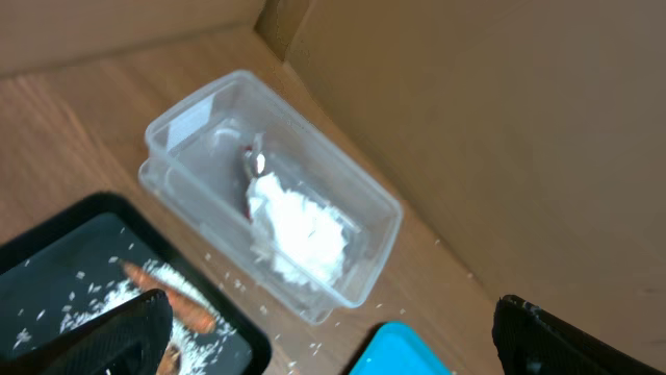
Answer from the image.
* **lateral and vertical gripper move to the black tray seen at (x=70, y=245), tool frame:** left: 287 mm, then down: 143 mm
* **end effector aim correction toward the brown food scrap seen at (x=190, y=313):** left: 158 mm, then down: 214 mm
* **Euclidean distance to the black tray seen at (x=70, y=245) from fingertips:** 393 mm
